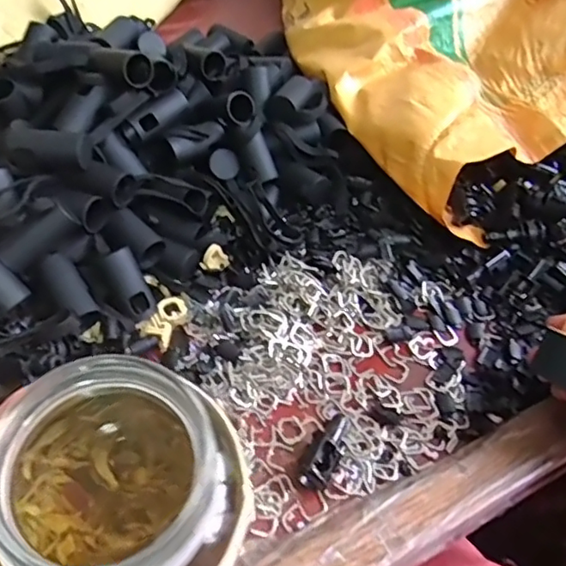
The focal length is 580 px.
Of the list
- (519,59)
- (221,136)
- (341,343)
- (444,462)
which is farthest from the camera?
(519,59)

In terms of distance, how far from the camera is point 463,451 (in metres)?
0.45

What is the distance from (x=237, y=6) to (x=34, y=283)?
0.58 meters

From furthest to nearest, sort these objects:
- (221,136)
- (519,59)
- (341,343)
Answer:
(519,59) > (221,136) > (341,343)

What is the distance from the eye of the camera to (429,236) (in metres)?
0.56

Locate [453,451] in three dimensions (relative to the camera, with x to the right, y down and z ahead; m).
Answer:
(0.130, 0.126, 0.459)

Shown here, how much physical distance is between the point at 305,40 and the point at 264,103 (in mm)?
143

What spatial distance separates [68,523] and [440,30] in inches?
24.57

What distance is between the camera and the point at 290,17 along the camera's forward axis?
72.1cm

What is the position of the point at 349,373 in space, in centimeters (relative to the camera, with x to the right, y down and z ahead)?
(5.5, 7.3, 49.3)

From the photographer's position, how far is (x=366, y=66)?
61.0 centimetres

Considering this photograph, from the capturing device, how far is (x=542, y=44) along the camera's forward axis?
0.61 metres

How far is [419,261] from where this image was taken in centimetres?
55.1

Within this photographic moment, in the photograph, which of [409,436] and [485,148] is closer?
[409,436]

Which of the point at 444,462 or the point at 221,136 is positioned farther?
the point at 221,136

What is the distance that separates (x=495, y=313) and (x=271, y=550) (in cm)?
27.8

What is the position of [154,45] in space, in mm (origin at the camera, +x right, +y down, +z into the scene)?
(-133, -246, 579)

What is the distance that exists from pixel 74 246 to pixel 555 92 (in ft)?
1.69

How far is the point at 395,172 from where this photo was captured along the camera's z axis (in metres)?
0.56

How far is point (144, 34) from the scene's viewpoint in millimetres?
584

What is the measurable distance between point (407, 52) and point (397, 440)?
1.374ft

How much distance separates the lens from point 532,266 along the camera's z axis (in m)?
0.55

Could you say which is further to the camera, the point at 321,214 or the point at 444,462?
the point at 321,214
